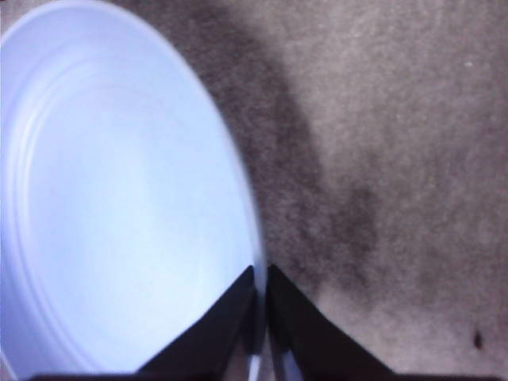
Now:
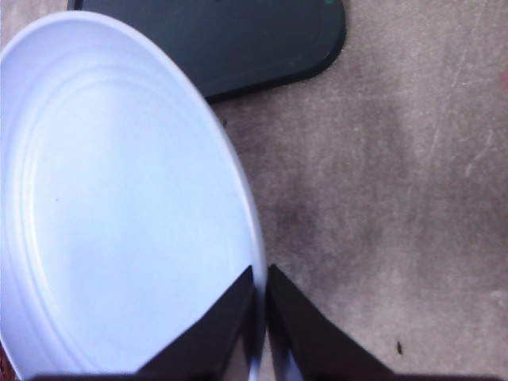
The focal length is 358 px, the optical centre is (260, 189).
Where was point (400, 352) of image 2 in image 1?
[478, 346]
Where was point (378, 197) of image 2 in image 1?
[464, 87]
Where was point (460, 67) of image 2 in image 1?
out of view
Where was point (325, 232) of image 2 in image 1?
[358, 154]
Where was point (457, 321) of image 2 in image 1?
out of view
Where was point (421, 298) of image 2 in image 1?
out of view
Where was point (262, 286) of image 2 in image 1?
on the gripper
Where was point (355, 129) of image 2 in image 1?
out of view
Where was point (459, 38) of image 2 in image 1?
out of view
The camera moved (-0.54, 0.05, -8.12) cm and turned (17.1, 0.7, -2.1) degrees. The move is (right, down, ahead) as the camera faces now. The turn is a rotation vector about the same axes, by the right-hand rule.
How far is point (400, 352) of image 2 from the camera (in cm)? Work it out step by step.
In image 1: (478, 346)
Lens distortion: small
With the camera's turn undone = (478, 346) rotated by (-17.1, -0.7, 2.1) degrees = (508, 506)
Shift in y = 506 - 352 = 154 px
Pixels from centre = 506 - 189 = 317 px
Depth = (focal length * move down - pixels from centre * move ahead) / shift = (358 * 0.05 - 317 * (-8.12)) / 154 = (17.9 - (-2574.04)) / 154 = 2591.94 / 154 = 16.8 cm
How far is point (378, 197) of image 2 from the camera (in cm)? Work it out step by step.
In image 1: (464, 87)
Lens distortion: small
With the camera's turn undone = (464, 87) rotated by (-17.1, -0.7, 2.1) degrees = (453, 204)
Shift in x = 453 - 378 = 75 px
Pixels from centre = 453 - 260 = 193 px
Depth = (focal length * move right - pixels from centre * move ahead) / shift = (358 * (-0.54) - 193 * (-8.12)) / 75 = (-193.32 - (-1567.16)) / 75 = 1373.84 / 75 = 18.3 cm
